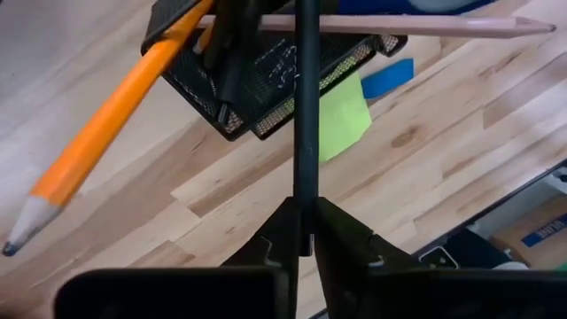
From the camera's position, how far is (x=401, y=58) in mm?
253

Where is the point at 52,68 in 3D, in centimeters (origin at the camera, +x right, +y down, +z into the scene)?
(-14.6, -5.8, 17.8)

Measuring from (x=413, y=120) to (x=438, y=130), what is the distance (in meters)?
0.04

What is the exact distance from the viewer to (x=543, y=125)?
0.38 m

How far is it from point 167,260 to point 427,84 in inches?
12.58

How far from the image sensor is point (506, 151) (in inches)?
15.27

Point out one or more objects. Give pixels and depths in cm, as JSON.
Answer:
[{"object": "dark pen", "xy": [306, 133], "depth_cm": 10.1}, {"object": "orange pencil", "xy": [115, 115], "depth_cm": 8.0}]

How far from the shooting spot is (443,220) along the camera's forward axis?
0.44 m

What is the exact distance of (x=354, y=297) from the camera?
61 millimetres

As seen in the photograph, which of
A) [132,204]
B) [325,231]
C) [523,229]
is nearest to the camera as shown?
[325,231]

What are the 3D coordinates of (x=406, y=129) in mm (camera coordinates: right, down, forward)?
(128, -34, 303)

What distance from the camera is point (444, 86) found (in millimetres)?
286

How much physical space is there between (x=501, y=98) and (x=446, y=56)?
0.12 metres

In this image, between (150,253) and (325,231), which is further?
(150,253)

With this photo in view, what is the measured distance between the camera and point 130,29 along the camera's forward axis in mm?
179

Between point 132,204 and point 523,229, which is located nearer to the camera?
point 132,204

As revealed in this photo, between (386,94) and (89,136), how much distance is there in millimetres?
250

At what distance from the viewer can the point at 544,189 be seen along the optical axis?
235.7 centimetres
